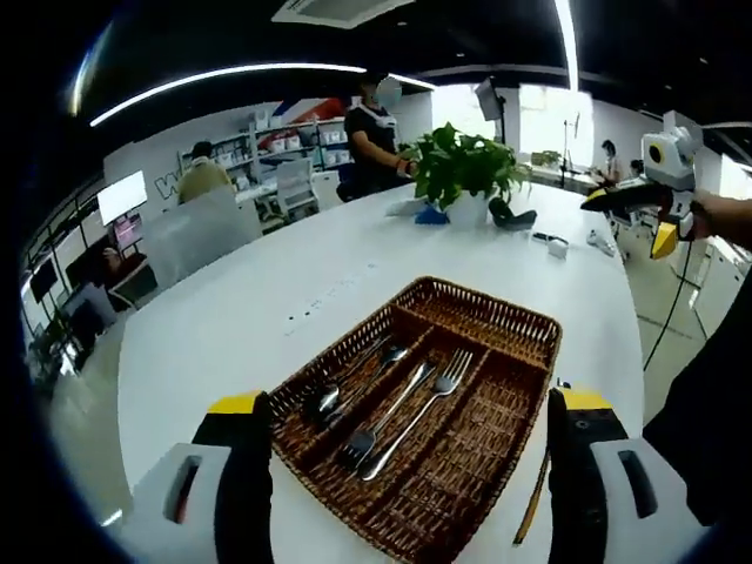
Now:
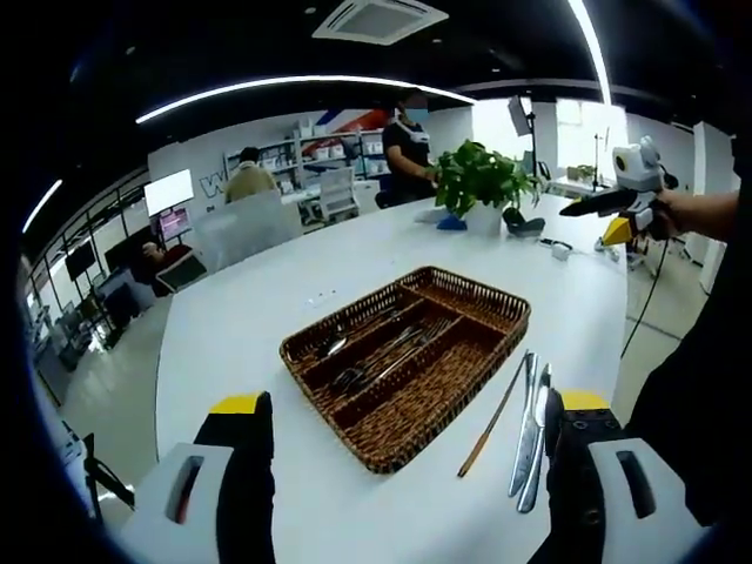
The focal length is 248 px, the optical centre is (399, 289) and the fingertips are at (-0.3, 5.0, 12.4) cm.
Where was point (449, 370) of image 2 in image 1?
[481, 421]
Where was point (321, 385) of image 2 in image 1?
[322, 461]
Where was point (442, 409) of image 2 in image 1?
[487, 477]
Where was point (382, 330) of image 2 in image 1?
[388, 379]
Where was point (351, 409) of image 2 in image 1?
[370, 495]
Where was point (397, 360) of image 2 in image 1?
[415, 416]
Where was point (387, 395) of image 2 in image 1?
[412, 468]
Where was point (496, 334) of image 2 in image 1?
[531, 369]
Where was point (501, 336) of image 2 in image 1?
[541, 373]
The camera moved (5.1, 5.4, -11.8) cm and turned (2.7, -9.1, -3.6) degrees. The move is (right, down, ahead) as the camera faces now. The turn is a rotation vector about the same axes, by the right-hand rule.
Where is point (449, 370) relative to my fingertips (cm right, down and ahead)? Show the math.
In image 1: (481, 421)
Lens distortion: too large to triangulate
Depth by eye ≈ 34.3 cm
Right of the camera ≈ 7.3 cm
Down from the camera ≈ 11.9 cm
From the fingertips = (right, down, depth) − fingertips = (7.3, 11.9, 34.3) − (-0.3, 5.0, 12.4) = (7.6, 6.9, 21.9) cm
Between the fingers? no
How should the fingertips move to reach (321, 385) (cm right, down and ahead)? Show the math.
In image 1: (322, 461)
Lens distortion: too large to triangulate
Depth by eye ≈ 33.3 cm
Right of the camera ≈ -11.5 cm
Down from the camera ≈ 14.3 cm
From the fingertips = (right, down, depth) − fingertips = (-11.5, 14.3, 33.3) − (-0.3, 5.0, 12.4) = (-11.2, 9.3, 20.9) cm
Between the fingers? no
